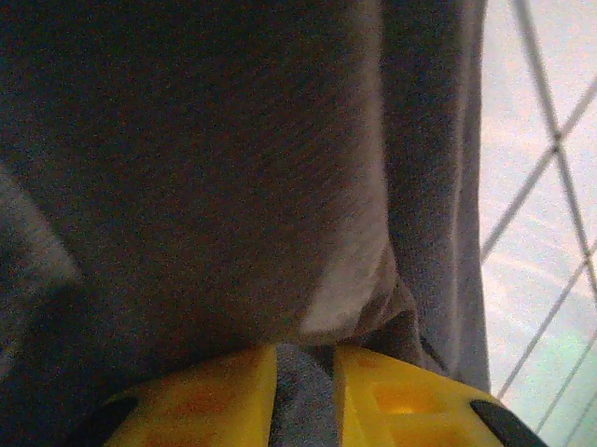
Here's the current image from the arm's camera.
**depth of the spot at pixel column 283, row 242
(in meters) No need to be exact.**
Approx. 0.08 meters

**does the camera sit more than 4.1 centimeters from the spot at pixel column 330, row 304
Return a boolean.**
True

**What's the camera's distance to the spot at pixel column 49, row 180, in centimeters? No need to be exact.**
Approx. 6 centimeters

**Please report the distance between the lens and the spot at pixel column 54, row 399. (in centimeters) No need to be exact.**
Approx. 7 centimeters

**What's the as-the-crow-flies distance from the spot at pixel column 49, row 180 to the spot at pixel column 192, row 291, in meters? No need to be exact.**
Approx. 0.03 meters

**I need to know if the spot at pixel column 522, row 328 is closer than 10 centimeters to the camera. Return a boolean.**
False

